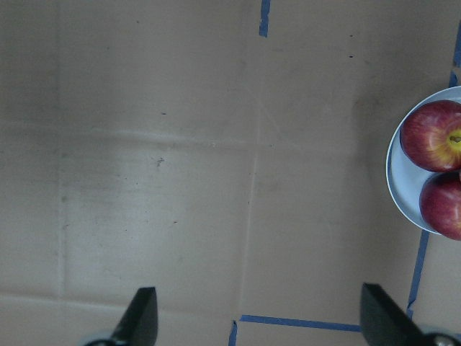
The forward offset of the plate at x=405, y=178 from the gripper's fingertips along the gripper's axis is 256 mm.
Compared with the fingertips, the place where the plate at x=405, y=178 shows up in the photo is higher.
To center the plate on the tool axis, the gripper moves 203 mm to the right and 28 mm up.
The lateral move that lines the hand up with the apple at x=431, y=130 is 195 mm to the right.
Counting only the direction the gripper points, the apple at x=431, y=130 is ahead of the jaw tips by 194 mm.
